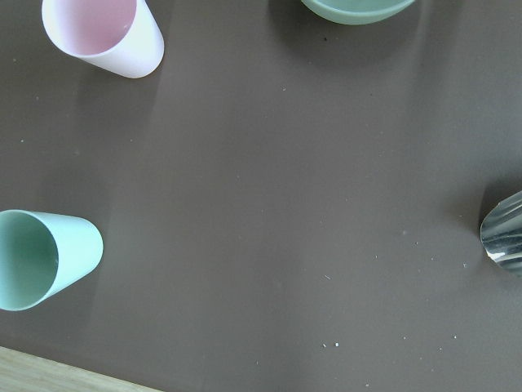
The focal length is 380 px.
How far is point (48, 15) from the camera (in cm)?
28.8
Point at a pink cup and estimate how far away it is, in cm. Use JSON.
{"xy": [112, 34], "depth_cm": 35.8}
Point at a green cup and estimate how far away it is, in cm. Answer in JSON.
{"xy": [47, 249], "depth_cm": 36.0}
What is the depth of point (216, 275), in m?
0.350
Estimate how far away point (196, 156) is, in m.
0.353
